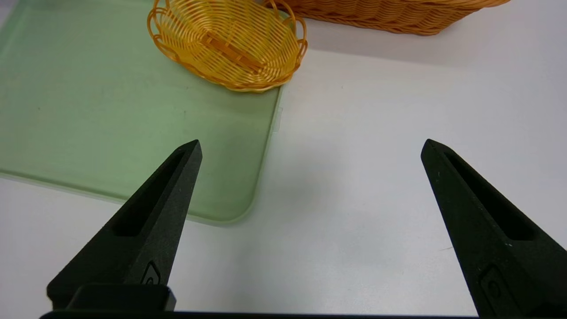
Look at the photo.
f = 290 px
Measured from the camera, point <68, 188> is 31.8 cm away.
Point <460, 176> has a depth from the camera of 9.2 cm.
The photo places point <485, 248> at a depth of 7.7 cm.
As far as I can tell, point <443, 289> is 26.9 cm from the camera.
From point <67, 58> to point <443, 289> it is 51.4 cm.
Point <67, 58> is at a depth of 37.1 cm.
